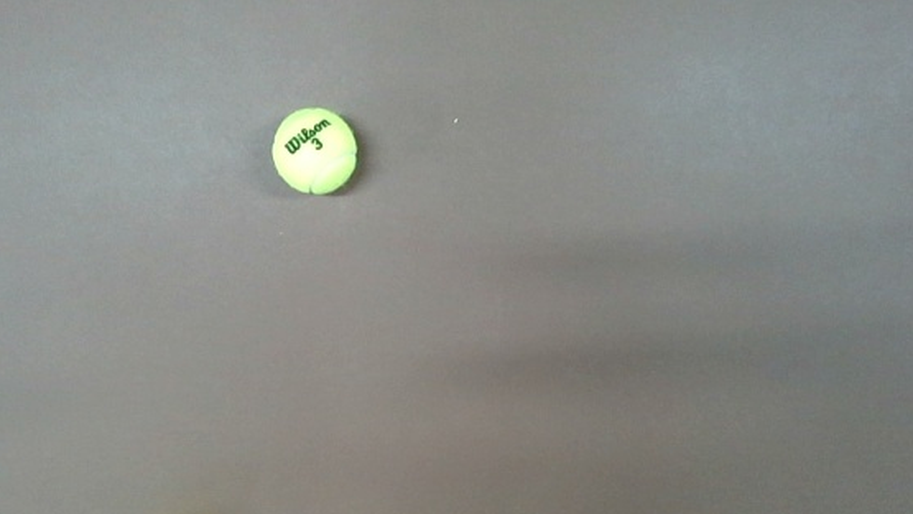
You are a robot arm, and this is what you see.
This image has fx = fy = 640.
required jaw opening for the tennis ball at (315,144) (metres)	0.067
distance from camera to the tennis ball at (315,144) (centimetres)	50.0
